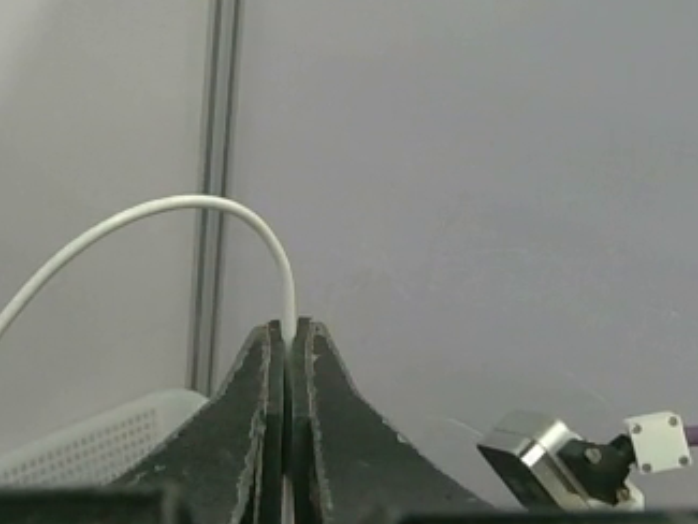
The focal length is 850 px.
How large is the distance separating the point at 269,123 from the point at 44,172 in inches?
10.37

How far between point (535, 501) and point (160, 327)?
2.457 feet

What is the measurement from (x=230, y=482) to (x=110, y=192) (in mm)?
849

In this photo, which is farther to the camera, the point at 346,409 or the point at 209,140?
the point at 209,140

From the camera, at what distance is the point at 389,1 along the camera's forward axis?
834 mm

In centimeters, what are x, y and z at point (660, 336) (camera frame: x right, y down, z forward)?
(27.9, 6.6, 77.4)

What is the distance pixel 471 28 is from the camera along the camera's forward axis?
2.610ft

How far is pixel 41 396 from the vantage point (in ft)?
2.935

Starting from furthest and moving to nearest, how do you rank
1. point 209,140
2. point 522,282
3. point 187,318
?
point 187,318
point 209,140
point 522,282

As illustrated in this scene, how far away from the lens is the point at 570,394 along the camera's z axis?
0.836 metres

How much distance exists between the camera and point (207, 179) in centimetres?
100.0

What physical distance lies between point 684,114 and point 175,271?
0.589m

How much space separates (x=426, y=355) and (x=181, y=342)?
0.329 m

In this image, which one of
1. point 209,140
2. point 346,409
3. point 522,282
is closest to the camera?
point 346,409

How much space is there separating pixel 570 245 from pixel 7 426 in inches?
23.59

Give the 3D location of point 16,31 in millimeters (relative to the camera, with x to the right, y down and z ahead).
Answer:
(-299, -207, 732)

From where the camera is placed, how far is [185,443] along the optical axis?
9.0 cm

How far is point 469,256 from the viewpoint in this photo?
0.857 metres

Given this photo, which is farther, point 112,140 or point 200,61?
point 200,61

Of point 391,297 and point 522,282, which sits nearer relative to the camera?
point 522,282

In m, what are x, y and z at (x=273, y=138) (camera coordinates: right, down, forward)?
(-0.086, -0.141, 0.953)

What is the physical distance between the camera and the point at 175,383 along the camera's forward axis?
1081 mm

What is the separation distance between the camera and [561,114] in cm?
77.2
